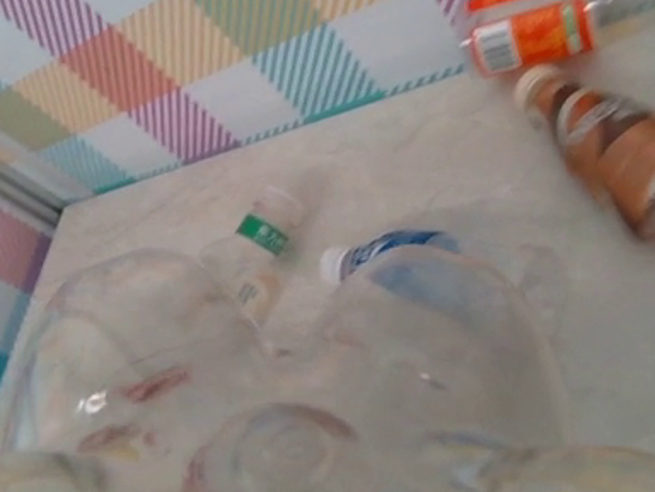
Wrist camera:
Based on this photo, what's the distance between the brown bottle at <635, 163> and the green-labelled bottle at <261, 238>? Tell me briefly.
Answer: Roughly 27.4 cm in a straight line.
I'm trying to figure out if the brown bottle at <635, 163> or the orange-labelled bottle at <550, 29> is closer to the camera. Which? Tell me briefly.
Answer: The brown bottle is closest.
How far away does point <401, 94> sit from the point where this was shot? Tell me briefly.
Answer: It's roughly 58.2 cm from the lens.
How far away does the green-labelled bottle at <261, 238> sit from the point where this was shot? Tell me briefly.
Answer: The green-labelled bottle at <261, 238> sits about 53.0 cm away.
